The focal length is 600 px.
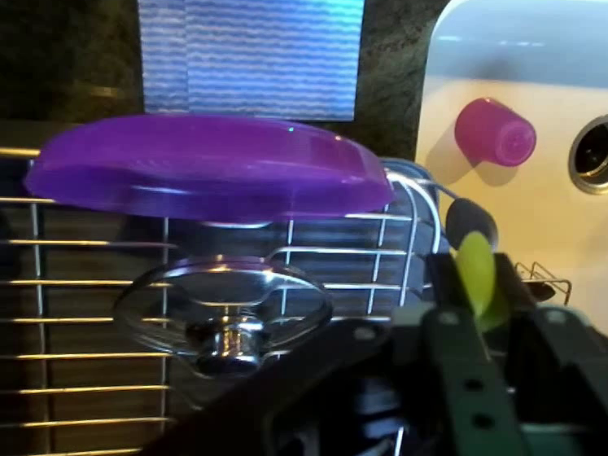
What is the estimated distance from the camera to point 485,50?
68.3 centimetres

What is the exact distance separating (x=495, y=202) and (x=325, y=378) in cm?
71.6

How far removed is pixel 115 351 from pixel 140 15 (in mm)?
249

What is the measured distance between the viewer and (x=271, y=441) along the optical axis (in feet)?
0.304

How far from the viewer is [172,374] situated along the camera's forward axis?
1.576ft

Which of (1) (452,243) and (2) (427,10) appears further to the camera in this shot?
(2) (427,10)

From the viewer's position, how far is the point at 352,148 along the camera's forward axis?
0.897ft

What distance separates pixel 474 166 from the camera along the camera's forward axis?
0.750 meters

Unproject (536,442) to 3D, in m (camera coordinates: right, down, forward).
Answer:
(0.036, 0.033, 0.089)

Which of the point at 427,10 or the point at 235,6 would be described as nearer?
the point at 235,6

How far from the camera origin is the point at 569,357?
0.106 metres

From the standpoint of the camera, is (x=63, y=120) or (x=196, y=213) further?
(x=63, y=120)

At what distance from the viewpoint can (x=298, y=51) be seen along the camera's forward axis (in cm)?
45.1

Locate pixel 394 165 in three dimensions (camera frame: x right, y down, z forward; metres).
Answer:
(0.072, -0.050, 0.471)

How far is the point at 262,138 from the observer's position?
0.247 meters

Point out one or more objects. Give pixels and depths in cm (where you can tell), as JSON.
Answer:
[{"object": "purple dish", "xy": [210, 168], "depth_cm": 24.4}, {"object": "round clear lid", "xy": [220, 281]}]

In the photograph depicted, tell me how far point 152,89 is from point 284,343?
0.211m

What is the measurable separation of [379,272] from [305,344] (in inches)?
14.55
